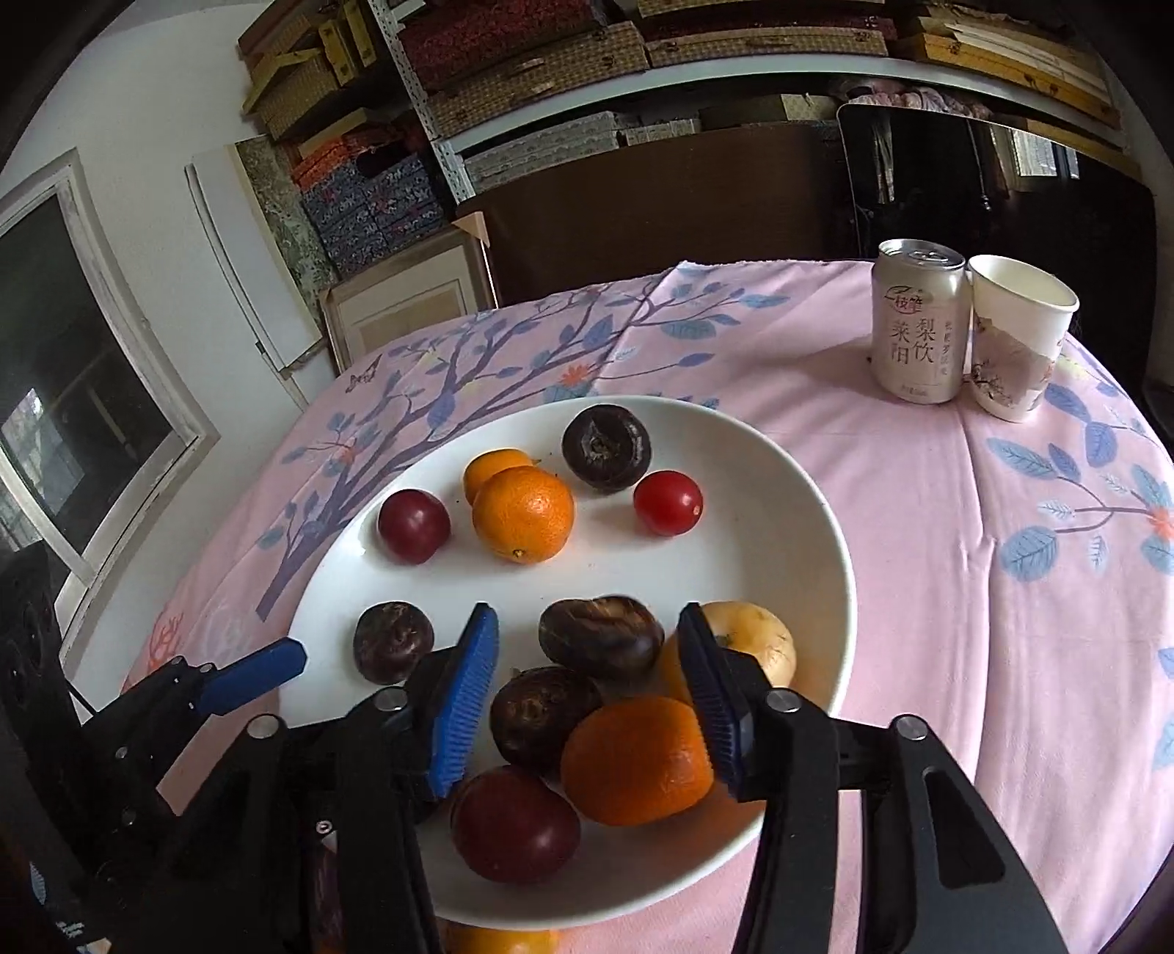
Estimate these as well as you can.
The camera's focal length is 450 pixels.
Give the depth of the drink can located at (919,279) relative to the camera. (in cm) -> It's 17.0 centimetres away.
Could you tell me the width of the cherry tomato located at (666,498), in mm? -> Just about 30 millimetres.
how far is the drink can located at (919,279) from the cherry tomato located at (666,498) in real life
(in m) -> Straight line: 0.183 metres.
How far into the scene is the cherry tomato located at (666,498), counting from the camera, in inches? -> The cherry tomato located at (666,498) sits about 7.5 inches away.
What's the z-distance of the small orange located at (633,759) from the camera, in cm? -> Approximately 10.1 centimetres.
